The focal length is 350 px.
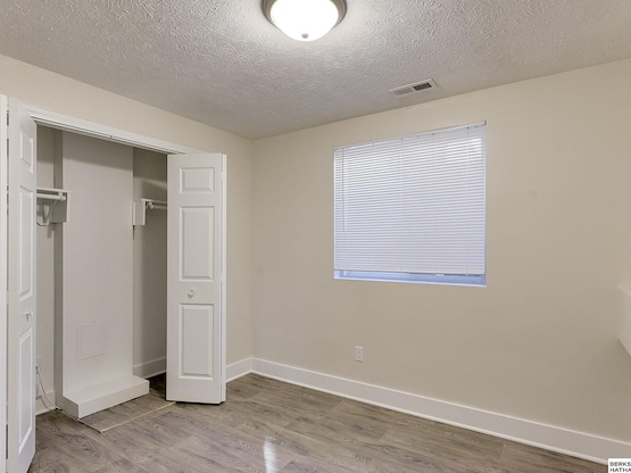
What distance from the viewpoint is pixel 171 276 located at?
127 inches

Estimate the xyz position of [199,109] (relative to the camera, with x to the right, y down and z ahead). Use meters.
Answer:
(-1.03, -1.13, 3.17)

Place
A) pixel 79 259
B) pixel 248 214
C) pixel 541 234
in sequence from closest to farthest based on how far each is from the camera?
1. pixel 541 234
2. pixel 79 259
3. pixel 248 214

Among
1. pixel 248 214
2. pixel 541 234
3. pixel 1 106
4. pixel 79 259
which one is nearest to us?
pixel 1 106

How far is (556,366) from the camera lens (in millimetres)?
2348

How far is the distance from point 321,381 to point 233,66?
9.32 ft

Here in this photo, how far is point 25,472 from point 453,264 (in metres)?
3.15

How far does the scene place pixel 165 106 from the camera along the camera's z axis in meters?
3.11

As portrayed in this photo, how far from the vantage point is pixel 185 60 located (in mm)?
2295

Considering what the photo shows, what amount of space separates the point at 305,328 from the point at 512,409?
6.27 ft

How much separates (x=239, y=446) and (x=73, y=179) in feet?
8.68

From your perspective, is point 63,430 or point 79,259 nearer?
point 63,430

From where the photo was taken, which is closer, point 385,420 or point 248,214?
point 385,420

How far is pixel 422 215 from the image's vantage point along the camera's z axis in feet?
9.64

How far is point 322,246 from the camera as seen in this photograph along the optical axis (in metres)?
3.50

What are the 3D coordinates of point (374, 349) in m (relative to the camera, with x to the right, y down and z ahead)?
(0.54, 1.02, 3.15)

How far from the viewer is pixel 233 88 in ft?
8.82

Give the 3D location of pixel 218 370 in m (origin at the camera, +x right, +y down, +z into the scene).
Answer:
(-0.85, 1.18, 3.14)

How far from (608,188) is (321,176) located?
7.44 feet

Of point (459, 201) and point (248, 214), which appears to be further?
point (248, 214)

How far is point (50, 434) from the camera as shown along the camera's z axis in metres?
2.62

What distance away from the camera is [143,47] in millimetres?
2145

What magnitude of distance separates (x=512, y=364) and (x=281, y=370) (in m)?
2.22
